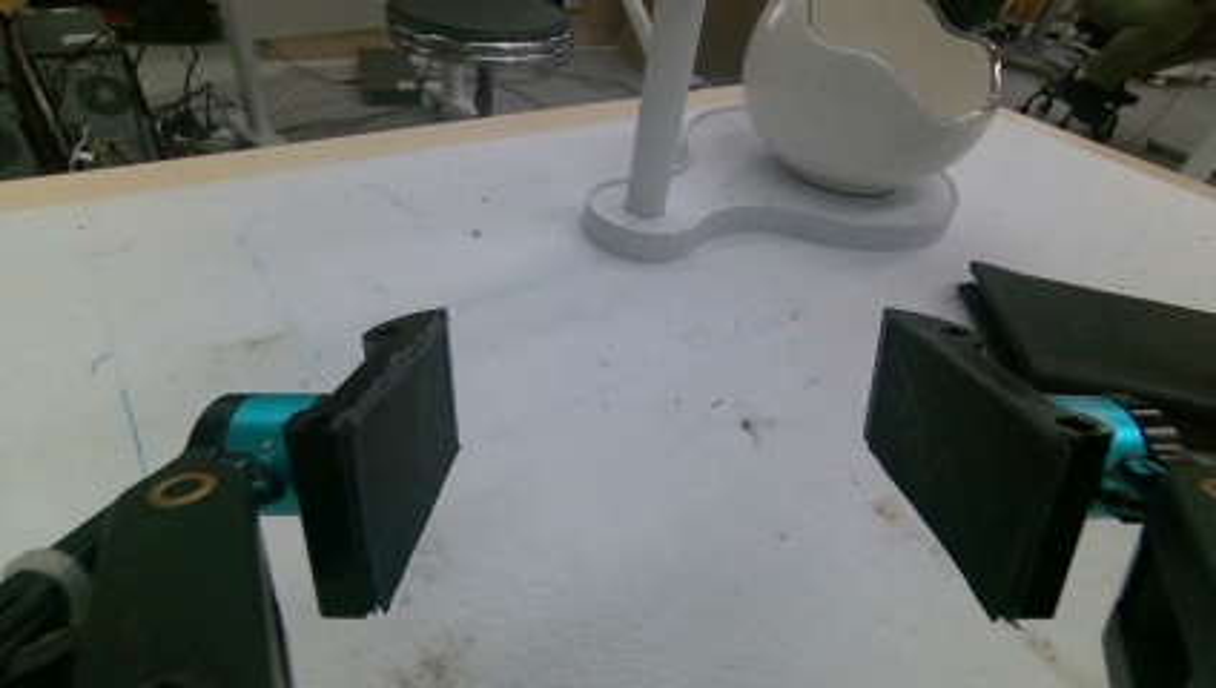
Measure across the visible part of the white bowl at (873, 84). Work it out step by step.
Real size ≈ 13.5 cm
Edge pixels: (747, 97), (996, 97)
Size in pixels = 996 - 747 = 249 px
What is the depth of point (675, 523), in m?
0.187
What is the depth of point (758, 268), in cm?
30.4
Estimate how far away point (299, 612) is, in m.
0.154
